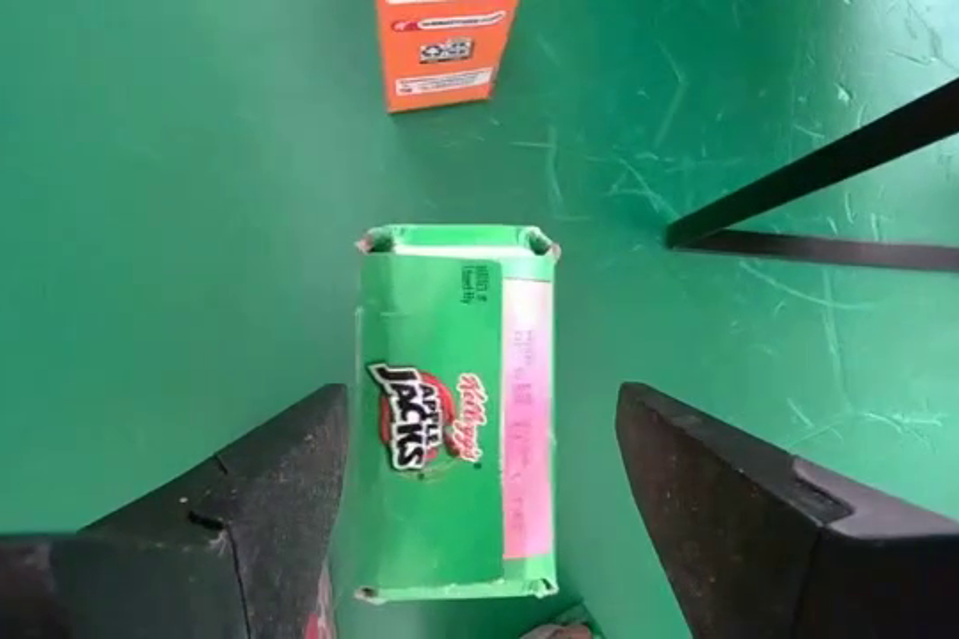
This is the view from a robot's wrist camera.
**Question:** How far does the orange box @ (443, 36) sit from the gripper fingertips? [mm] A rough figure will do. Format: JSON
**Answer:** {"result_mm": 129}

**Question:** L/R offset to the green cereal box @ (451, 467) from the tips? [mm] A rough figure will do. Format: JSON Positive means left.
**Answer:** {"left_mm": 9}

